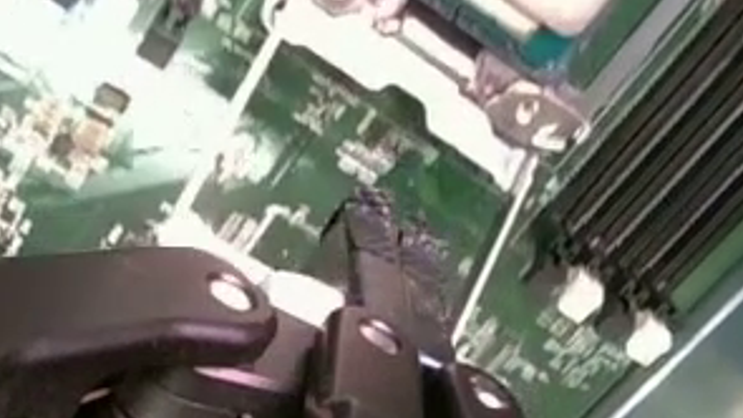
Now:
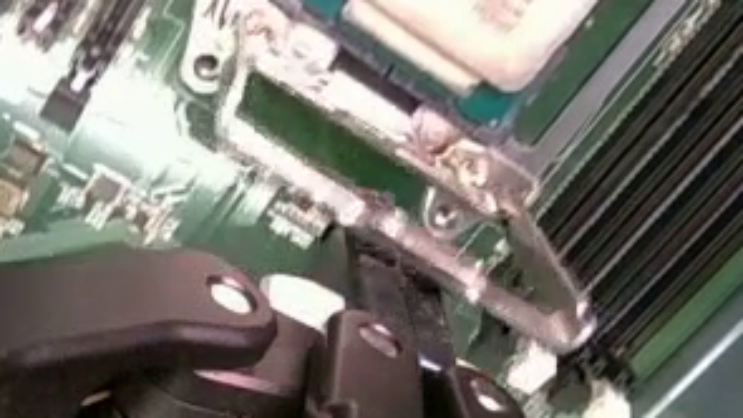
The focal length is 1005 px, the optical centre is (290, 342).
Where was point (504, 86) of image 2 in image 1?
[561, 31]
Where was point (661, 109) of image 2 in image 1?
[705, 54]
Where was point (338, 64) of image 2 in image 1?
[408, 10]
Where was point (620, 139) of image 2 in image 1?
[667, 82]
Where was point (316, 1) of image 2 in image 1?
out of view
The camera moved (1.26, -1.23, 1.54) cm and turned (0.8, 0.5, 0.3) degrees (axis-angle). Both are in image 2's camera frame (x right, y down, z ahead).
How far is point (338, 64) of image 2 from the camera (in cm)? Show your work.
Same point in image 1: (408, 10)
Lens distortion: small
Corrected for the turn = (408, 10) rotated by (-0.8, -0.5, -0.3) degrees = (397, 25)
Shift in x = 397 − 338 = 59 px
Pixels from centre = 397 − 290 = 107 px
Depth = (focal length × move right − pixels from centre × move ahead) ÷ shift = (1005 × 1.26 − 107 × 1.54) ÷ 59 = (1266.3 − 164.78) ÷ 59 = 1101.52 ÷ 59 = 18.7 cm
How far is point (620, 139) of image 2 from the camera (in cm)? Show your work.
Same point in image 1: (667, 82)
Lens distortion: small
Corrected for the turn = (667, 82) rotated by (-0.8, -0.5, -0.3) degrees = (654, 96)
Shift in y = 96 − 139 = -43 px
Pixels from centre = 96 − 342 = -246 px
Depth = (focal length × move down − pixels from centre × move ahead) ÷ shift = (1005 × (-1.23) − (-246) × 1.54) ÷ (-43) = (-1236.15 − (-378.84)) ÷ (-43) = -857.31 ÷ (-43) = 19.9 cm
